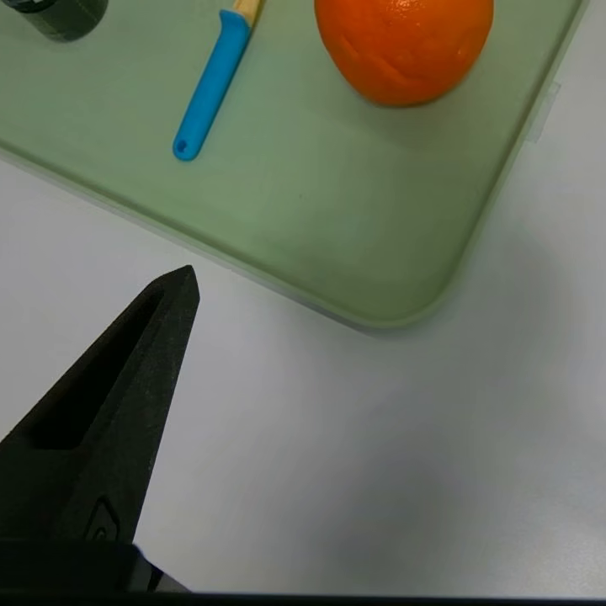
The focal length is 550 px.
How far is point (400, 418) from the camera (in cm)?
24.0
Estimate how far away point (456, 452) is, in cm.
23.3
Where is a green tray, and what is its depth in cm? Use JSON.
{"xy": [336, 188], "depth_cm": 26.3}
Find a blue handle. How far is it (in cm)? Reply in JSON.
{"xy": [220, 70], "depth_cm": 27.8}
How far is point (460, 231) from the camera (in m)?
0.247
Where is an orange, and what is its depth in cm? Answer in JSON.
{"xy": [403, 45], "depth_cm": 20.5}
